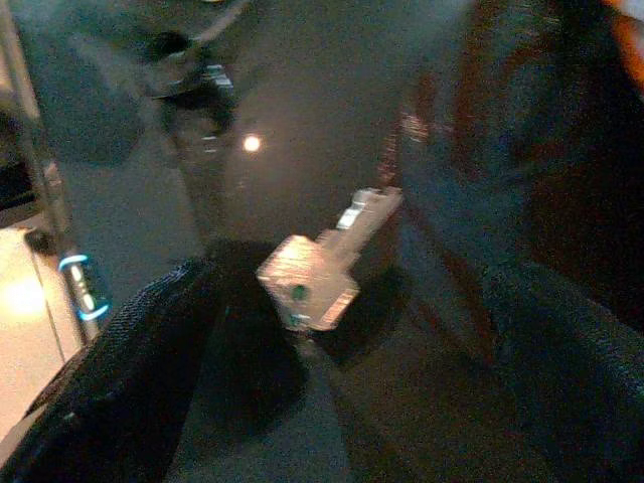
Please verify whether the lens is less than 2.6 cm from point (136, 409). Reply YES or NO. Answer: NO
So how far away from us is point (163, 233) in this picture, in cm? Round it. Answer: 14 cm
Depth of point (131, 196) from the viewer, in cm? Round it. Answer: 14 cm
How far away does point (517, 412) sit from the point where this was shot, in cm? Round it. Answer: 8 cm
